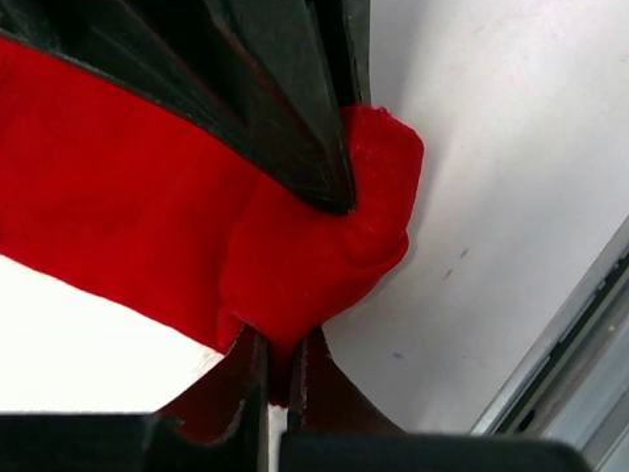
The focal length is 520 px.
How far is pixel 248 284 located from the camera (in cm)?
13.2

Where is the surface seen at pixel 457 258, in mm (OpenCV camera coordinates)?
(43, 7, 157)

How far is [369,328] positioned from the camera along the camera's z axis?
15.7cm

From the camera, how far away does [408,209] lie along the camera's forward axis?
0.139 m

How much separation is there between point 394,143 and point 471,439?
0.361ft

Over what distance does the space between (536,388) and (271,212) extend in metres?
0.095

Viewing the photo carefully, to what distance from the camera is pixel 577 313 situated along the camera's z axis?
0.154 m

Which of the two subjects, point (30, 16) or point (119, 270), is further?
point (119, 270)

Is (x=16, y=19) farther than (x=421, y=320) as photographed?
No

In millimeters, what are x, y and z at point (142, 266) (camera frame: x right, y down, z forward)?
(-52, 9, 156)

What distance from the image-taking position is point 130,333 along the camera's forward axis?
161mm

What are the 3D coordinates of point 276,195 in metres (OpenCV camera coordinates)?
(-0.010, -0.011, 0.137)

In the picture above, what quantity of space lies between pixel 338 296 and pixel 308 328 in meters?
0.011

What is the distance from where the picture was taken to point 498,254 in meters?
0.156

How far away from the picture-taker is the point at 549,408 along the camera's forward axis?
0.494 ft

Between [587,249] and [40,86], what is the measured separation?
0.590 ft

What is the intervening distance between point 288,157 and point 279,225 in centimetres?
2.0

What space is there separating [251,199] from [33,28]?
0.204 ft

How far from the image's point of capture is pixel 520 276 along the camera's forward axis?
0.155 m

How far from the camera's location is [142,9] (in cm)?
9.0

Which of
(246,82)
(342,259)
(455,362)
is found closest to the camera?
(246,82)

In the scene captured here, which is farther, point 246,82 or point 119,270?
point 119,270

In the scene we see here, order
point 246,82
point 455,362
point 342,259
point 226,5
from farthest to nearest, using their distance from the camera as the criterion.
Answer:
point 455,362
point 342,259
point 246,82
point 226,5
